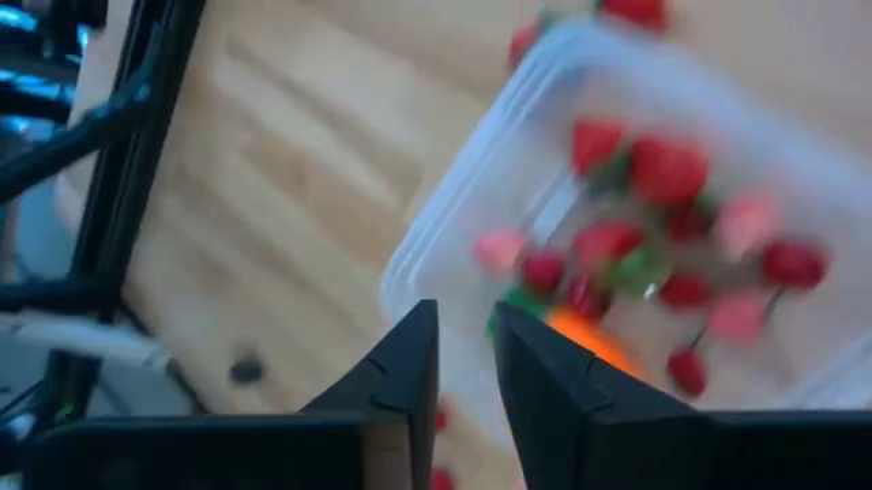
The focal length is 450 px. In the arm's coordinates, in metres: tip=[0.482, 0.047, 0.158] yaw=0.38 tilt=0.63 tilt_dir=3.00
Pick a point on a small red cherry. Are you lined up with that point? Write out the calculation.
Small red cherry: at (795, 259)
Going straight down, the gripper lands at: (605, 265)
Error right in the picture ≈ 0.080 m
Error up in the picture ≈ 0.007 m
Picture right, in the arm's axes = (cos(yaw), sin(yaw)) = (cos(0.38), sin(0.38)) = (0.929, 0.371)
Picture up, in the arm's axes = (-sin(yaw), cos(yaw)) = (-0.371, 0.929)
Move = error right * picture right + error up * picture up = 0.080 * (0.929, 0.371) + 0.007 * (-0.371, 0.929) = (0.072, 0.036) m
Target = tip + move = (0.482, 0.047) + (0.072, 0.036) = (0.554, 0.083) m
Length of the move = sqrt(0.072^2 + 0.036^2) = 0.080 m
Lined up (within 0.02 m)? 0.080 >= 0.02, so no
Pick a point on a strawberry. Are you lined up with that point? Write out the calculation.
Strawberry: at (671, 164)
Going straight down, the gripper lands at: (605, 265)
Error right in the picture ≈ 0.029 m
Error up in the picture ≈ 0.053 m
Picture right, in the arm's axes = (cos(yaw), sin(yaw)) = (cos(0.38), sin(0.38)) = (0.929, 0.371)
Picture up, in the arm's axes = (-sin(yaw), cos(yaw)) = (-0.371, 0.929)
Move = error right * picture right + error up * picture up = 0.029 * (0.929, 0.371) + 0.053 * (-0.371, 0.929) = (0.007, 0.060) m
Target = tip + move = (0.482, 0.047) + (0.007, 0.060) = (0.489, 0.107) m
Length of the move = sqrt(0.007^2 + 0.060^2) = 0.060 m
Lined up (within 0.02 m)? 0.060 >= 0.02, so no
